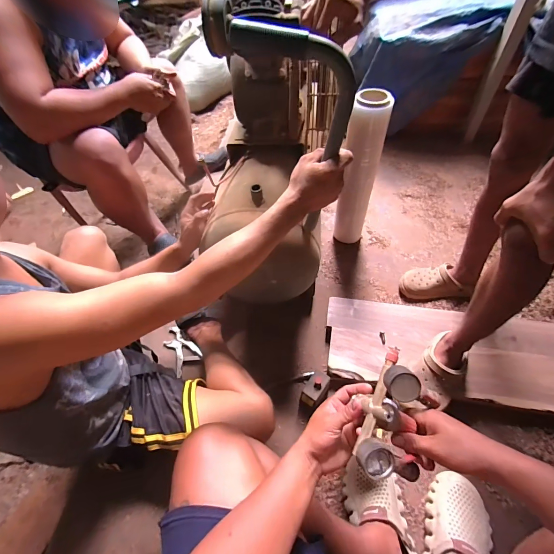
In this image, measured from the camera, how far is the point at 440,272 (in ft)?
3.213

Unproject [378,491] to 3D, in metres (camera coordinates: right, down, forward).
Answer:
(0.217, 0.459, 0.626)

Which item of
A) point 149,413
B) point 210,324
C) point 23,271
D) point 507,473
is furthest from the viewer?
point 210,324

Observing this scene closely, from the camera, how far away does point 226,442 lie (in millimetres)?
514

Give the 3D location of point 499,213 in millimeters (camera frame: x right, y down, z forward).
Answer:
(362, -103, 477)

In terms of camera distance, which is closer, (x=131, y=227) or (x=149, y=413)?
(x=149, y=413)

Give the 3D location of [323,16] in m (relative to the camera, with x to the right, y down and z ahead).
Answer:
(0.080, -0.446, 0.502)

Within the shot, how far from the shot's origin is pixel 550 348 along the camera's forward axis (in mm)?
824

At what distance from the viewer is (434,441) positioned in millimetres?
390

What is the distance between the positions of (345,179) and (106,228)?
1329mm

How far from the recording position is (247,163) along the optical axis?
0.786 m

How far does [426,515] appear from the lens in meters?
0.656

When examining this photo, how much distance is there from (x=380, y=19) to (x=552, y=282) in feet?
4.347

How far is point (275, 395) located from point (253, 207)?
0.551 meters

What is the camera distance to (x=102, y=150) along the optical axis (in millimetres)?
795

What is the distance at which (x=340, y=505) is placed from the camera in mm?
685

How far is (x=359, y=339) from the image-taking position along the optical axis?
881 mm

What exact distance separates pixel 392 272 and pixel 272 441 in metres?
0.700

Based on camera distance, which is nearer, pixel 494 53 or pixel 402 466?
pixel 402 466

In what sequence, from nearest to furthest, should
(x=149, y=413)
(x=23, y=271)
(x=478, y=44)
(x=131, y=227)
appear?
(x=23, y=271)
(x=149, y=413)
(x=131, y=227)
(x=478, y=44)

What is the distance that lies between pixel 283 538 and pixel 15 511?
925 mm

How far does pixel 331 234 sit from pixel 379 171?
0.548 metres

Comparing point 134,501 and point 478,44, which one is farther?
point 478,44
